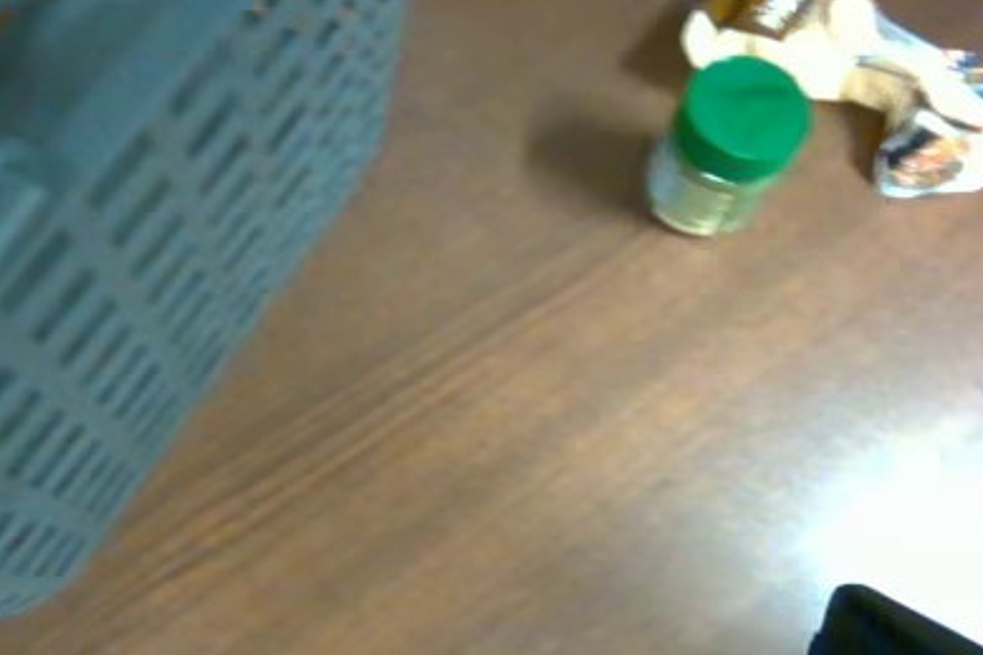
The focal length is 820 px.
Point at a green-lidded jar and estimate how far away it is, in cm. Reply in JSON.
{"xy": [726, 153], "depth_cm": 41.3}
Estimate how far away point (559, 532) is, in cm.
42.5
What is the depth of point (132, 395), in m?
0.321
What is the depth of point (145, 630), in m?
0.404
